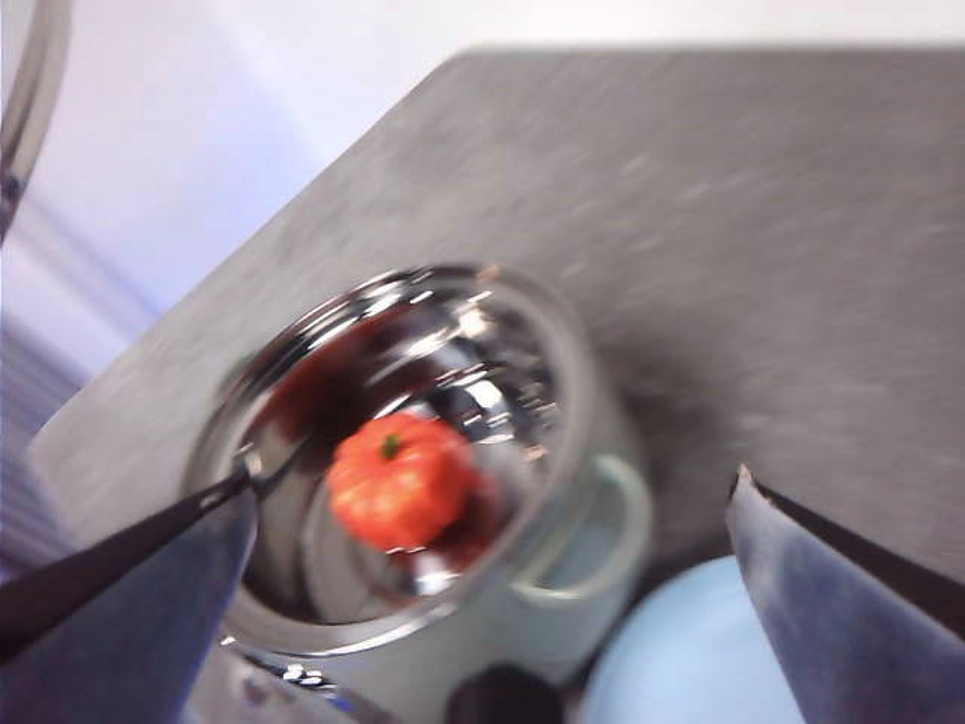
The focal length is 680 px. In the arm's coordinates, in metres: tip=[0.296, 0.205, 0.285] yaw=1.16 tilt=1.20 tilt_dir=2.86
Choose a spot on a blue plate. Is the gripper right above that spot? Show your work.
Blue plate: at (695, 649)
Spot straight below the gripper: below the picture
Offset right in the picture ≈ 0.034 m
Offset up in the picture ≈ -0.055 m (as if seen from straight overhead; perspective puts the point's pixel above the landing spot)
Picture right, in the arm's axes = (cos(yaw), sin(yaw)) = (cos(1.16), sin(1.16)) = (0.399, 0.917)
Picture up, in the arm's axes = (-sin(yaw), cos(yaw)) = (-0.917, 0.399)
Move = offset right × picture right + offset up × picture up = 0.034 × (0.399, 0.917) + (-0.055) × (-0.917, 0.399) = (0.064, 0.009) m
New position = tip + move = (0.296, 0.205) + (0.064, 0.009) = (0.360, 0.214) m
Length of the move = √(0.064² + 0.009²) = 0.065 m
Lined up (within 0.02 m)? 0.065 ≥ 0.02, so no
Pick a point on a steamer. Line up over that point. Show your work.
Steamer: at (453, 288)
Spot straight below the gripper: below the picture
Offset right in the picture ≈ -0.069 m
Offset up in the picture ≈ 0.250 m
Picture right, in the arm's axes = (cos(yaw), sin(yaw)) = (cos(1.16), sin(1.16)) = (0.399, 0.917)
Picture up, in the arm's axes = (-sin(yaw), cos(yaw)) = (-0.917, 0.399)
Move = offset right × picture right + offset up × picture up = -0.069 × (0.399, 0.917) + 0.250 × (-0.917, 0.399) = (-0.257, 0.036) m
New position = tip + move = (0.296, 0.205) + (-0.257, 0.036) = (0.039, 0.241) m
Length of the move = √((-0.257)² + 0.036²) = 0.260 m
Lined up to begin with (within 0.02 m)? 0.260 ≥ 0.02, so no
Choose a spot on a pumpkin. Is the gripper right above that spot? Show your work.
Pumpkin: at (400, 480)
Spot straight below the gripper: below the picture
Offset right in the picture ≈ -0.105 m
Offset up in the picture ≈ 0.138 m
Picture right, in the arm's axes = (cos(yaw), sin(yaw)) = (cos(1.16), sin(1.16)) = (0.399, 0.917)
Picture up, in the arm's axes = (-sin(yaw), cos(yaw)) = (-0.917, 0.399)
Move = offset right × picture right + offset up × picture up = -0.105 × (0.399, 0.917) + 0.138 × (-0.917, 0.399) = (-0.168, -0.041) m
New position = tip + move = (0.296, 0.205) + (-0.168, -0.041) = (0.128, 0.164) m
Length of the move = √((-0.168)² + (-0.041)²) = 0.173 m
Lined up (within 0.02 m)? 0.173 ≥ 0.02, so no
